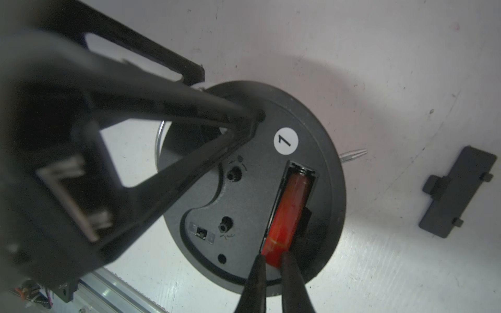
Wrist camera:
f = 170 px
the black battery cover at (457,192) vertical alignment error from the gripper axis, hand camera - up 2.4 centimeters
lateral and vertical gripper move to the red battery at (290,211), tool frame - right 1.5 centimeters, then up 2.4 centimeters
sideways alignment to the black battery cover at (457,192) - right 12.1 centimeters
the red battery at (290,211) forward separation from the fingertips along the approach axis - 1.1 centimeters
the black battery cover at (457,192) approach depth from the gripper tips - 2.9 centimeters
